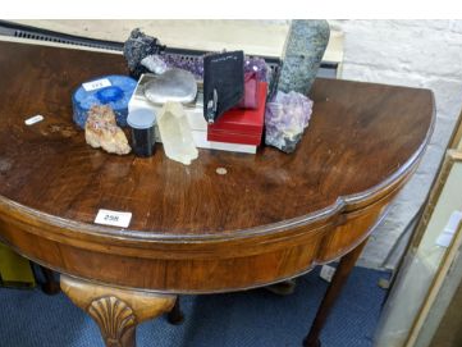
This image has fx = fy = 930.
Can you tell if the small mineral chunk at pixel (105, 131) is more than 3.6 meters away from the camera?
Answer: No
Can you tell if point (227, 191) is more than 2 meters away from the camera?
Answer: No
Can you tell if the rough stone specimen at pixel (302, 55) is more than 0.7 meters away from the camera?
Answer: Yes
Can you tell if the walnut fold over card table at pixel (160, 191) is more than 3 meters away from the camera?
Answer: No
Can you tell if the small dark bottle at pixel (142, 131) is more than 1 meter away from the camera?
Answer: Yes
